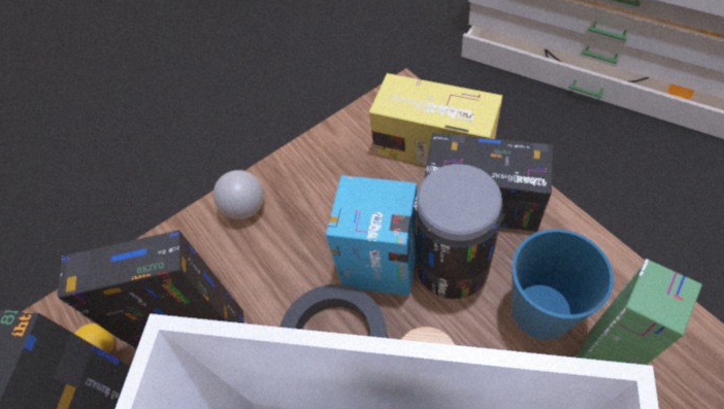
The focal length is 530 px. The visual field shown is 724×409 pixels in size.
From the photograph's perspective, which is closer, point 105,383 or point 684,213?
point 105,383

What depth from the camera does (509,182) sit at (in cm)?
53.2

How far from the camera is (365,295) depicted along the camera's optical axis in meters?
0.542

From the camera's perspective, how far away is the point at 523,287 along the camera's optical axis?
0.543 m

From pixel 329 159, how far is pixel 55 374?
0.377m

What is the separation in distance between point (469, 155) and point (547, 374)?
0.295 meters

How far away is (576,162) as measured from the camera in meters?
1.531

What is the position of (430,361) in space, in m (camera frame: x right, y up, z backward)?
(0.040, -0.092, -0.311)

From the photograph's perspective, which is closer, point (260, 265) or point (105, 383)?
point (105, 383)

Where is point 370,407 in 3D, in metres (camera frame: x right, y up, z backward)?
(0.007, -0.173, -0.451)

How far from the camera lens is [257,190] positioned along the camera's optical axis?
606 millimetres

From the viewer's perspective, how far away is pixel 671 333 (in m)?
0.358

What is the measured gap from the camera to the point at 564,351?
1.688ft

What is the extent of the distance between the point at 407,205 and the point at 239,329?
0.686 feet

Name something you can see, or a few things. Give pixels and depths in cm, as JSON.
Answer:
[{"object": "jar", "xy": [456, 230], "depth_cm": 43.9}, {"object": "box", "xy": [143, 285], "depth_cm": 41.3}]

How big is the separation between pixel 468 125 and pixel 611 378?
0.341m

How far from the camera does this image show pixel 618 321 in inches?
15.23
